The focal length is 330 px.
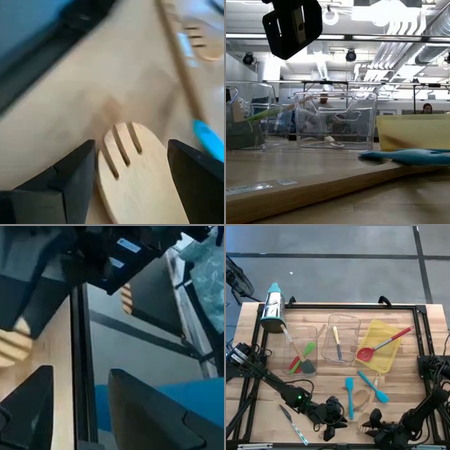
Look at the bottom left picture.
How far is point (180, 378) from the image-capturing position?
1921 mm

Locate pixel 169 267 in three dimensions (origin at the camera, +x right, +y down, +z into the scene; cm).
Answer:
(41.2, -52.8, 254.3)

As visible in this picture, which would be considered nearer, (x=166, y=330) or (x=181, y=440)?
(x=181, y=440)

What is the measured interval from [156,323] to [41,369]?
6.416ft

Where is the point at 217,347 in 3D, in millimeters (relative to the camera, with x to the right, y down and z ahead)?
(629, 54, 2154)

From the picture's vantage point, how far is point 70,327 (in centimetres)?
29.6

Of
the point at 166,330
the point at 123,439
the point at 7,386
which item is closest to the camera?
the point at 123,439

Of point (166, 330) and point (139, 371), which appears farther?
point (166, 330)

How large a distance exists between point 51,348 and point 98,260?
81mm

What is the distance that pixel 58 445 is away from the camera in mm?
230

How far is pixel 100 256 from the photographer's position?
24.2cm

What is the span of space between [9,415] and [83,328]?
23.8cm

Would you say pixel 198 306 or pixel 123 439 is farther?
pixel 198 306

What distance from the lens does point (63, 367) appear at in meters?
0.268

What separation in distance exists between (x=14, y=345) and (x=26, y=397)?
17.4cm

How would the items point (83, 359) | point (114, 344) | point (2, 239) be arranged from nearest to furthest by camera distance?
point (2, 239), point (83, 359), point (114, 344)

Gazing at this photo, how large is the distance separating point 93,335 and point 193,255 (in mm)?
1214

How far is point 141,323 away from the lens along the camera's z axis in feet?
6.344

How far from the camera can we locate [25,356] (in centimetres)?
24.6

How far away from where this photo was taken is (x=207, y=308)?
7.318 ft

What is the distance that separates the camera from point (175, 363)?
1.960m

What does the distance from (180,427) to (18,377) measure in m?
0.184

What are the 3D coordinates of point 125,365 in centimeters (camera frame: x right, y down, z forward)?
(5.5, 13.4, 166.3)
